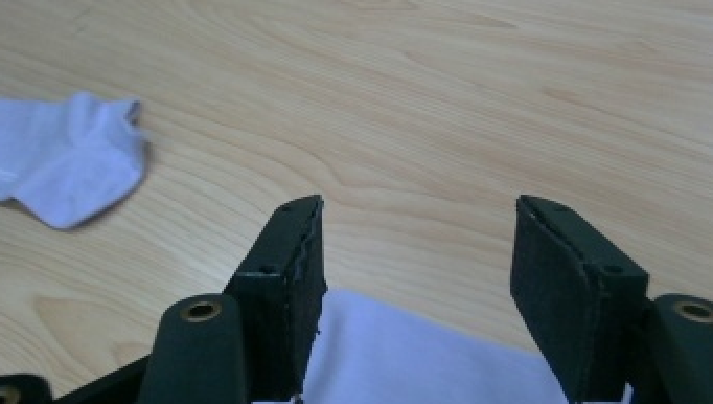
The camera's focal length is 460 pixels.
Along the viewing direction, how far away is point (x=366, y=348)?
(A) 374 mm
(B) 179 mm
B

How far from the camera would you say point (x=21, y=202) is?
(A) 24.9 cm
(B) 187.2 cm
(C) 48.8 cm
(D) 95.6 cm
A

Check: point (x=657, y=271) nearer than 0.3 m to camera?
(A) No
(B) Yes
B

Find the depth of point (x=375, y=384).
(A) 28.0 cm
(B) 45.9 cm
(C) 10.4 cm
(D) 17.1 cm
D

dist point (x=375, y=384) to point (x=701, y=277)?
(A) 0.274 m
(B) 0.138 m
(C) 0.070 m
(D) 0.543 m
B

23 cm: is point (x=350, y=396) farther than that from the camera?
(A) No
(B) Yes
A

